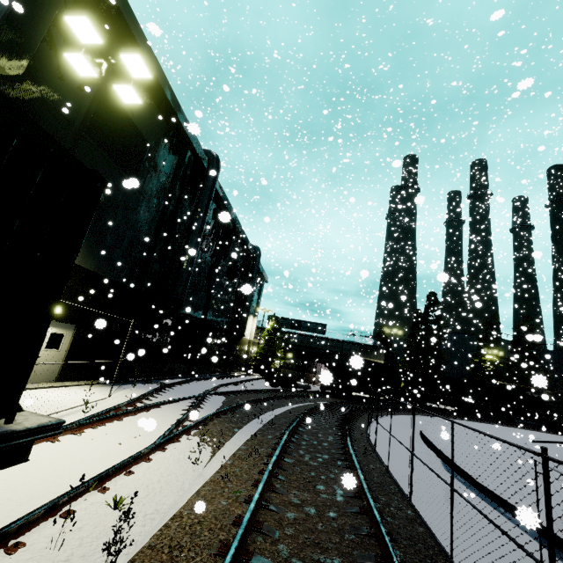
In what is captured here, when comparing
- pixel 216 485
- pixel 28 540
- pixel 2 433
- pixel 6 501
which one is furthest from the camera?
pixel 216 485

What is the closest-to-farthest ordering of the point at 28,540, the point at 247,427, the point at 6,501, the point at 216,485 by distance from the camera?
the point at 28,540, the point at 6,501, the point at 216,485, the point at 247,427

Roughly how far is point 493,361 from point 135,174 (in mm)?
52689

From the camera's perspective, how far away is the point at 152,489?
482cm

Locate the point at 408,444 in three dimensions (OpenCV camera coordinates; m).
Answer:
(5.87, 7.53, 12.99)

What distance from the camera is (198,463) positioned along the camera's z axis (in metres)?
6.36

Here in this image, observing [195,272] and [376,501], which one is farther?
[195,272]

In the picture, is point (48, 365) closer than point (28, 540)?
No

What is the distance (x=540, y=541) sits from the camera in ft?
9.52

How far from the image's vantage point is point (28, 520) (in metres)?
3.30

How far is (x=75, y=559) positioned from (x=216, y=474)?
331cm

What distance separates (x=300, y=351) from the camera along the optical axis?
46.8 m

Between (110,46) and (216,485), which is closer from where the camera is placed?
(216,485)

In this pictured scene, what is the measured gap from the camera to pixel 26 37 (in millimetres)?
8820

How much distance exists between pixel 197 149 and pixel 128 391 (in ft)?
50.4

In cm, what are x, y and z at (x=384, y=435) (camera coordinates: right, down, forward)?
(524, 778, 1427)

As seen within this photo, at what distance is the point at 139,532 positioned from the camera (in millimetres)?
3764

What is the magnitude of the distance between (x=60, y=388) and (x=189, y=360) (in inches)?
524

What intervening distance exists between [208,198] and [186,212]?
2247 mm

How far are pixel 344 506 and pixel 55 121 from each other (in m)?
15.0

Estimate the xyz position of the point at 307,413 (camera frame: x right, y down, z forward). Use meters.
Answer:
(1.37, 6.94, 14.85)

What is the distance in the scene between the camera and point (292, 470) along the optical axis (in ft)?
22.4

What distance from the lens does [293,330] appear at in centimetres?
5022
